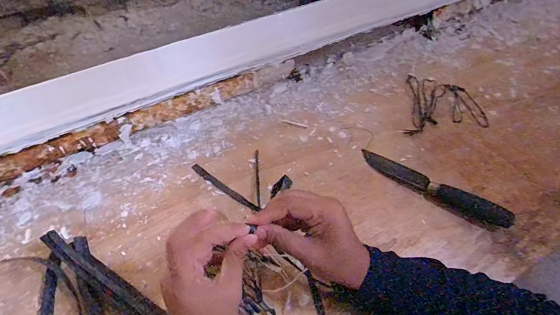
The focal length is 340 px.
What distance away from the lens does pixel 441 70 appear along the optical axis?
676 millimetres

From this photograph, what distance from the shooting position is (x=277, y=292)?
400 mm

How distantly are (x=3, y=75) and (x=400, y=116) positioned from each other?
1904 mm

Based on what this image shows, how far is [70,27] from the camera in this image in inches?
79.01

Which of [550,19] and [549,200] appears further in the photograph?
[550,19]

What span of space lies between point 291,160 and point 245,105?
5.58 inches

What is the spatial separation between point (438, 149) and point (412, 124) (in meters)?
0.06

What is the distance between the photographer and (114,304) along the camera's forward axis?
384 mm

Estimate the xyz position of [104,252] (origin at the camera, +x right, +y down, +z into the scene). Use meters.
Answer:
(-0.219, 0.118, 0.429)

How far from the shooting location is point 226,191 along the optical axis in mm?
487

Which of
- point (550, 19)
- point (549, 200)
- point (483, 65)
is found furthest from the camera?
point (550, 19)

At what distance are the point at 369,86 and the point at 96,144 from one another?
472mm

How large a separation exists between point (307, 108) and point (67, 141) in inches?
14.53

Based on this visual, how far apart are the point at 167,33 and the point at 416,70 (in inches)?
69.43

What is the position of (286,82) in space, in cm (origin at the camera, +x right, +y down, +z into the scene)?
(1.1, -13.7, 63.3)

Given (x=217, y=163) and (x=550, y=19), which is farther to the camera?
(x=550, y=19)

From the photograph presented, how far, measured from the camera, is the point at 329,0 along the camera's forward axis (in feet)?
2.70

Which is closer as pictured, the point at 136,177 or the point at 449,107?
the point at 136,177

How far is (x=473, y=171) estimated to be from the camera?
521mm

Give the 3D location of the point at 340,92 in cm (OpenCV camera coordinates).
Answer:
(10.9, -11.7, 62.0)

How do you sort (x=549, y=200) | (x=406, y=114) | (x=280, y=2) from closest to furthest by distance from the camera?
(x=549, y=200) < (x=406, y=114) < (x=280, y=2)

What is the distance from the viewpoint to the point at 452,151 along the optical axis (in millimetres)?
547

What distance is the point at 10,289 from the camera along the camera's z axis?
1.294 ft
